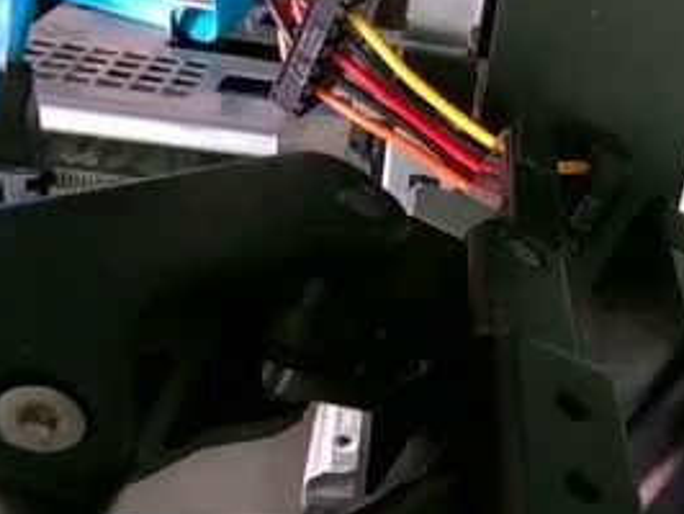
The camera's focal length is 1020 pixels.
* **closer: the point at x=420, y=371 or the point at x=507, y=451:** point at x=507, y=451
* **the point at x=430, y=21 distance from lens (inches):** 6.2
* **the point at x=549, y=209 camera depth (inches):** 5.3
* **distance from camera to the point at x=610, y=227 (inches):** 6.0
